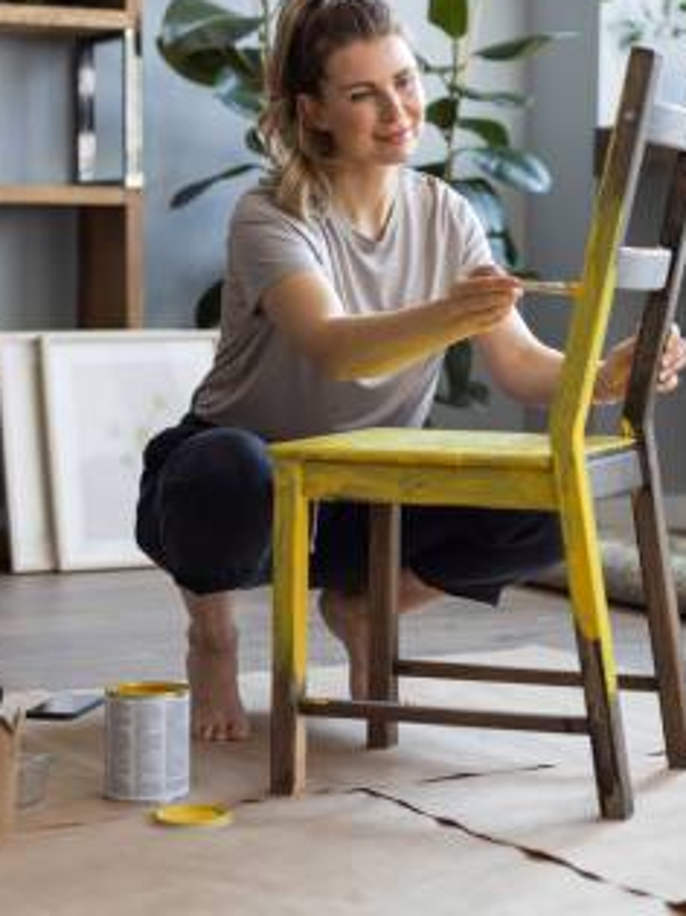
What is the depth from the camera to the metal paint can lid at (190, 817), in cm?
255.1
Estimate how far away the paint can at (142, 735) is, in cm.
262.7
